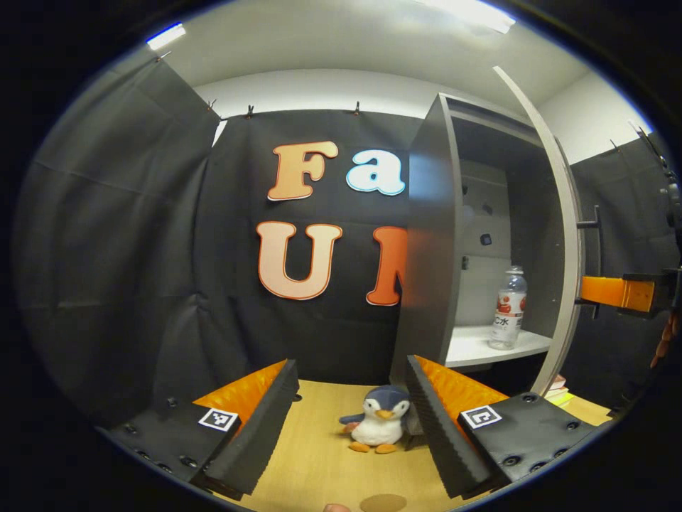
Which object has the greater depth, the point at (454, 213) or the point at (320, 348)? the point at (320, 348)
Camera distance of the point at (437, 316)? 360 mm
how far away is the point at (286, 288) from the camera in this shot 783 mm
